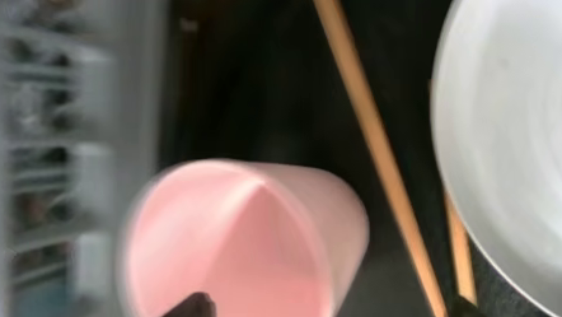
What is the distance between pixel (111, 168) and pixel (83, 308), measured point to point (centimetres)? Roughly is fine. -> Roughly 6 centimetres.
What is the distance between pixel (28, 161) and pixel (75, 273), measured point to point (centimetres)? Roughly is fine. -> Roughly 6 centimetres.
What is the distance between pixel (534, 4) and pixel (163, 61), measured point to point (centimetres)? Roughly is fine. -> Roughly 17 centimetres.
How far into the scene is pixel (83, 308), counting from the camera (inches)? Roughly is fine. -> 8 inches or so.
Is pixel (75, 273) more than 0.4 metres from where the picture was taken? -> no
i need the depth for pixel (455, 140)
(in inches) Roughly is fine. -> It's roughly 6 inches from the lens.
